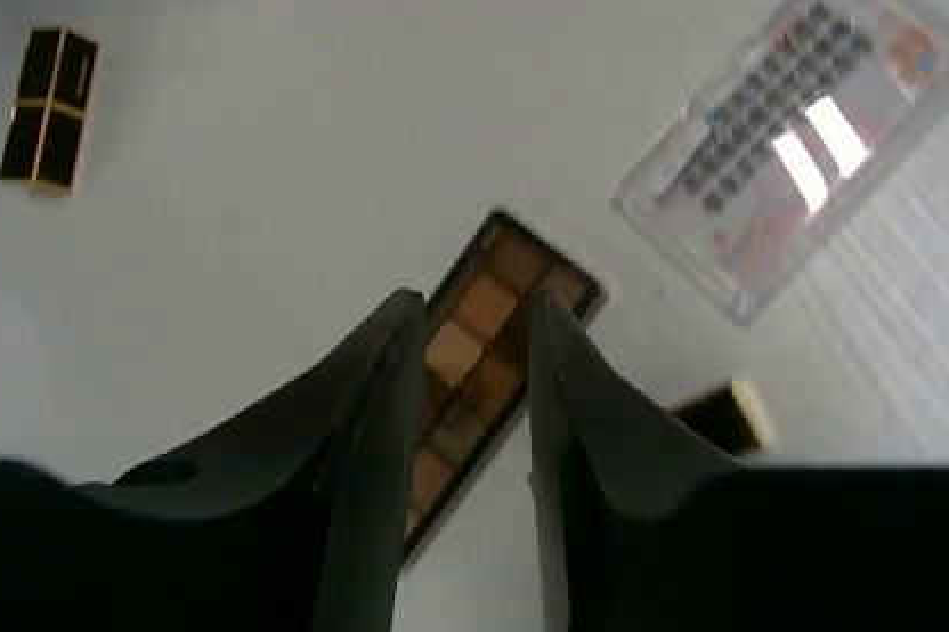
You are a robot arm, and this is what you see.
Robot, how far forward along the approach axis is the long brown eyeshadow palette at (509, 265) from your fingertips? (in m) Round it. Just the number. 0.11
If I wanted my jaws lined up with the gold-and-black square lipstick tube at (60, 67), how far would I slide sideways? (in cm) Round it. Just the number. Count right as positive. -20
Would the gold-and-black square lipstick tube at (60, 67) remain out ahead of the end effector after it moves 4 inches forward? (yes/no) yes
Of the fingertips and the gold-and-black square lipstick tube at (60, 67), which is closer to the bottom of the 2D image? the fingertips
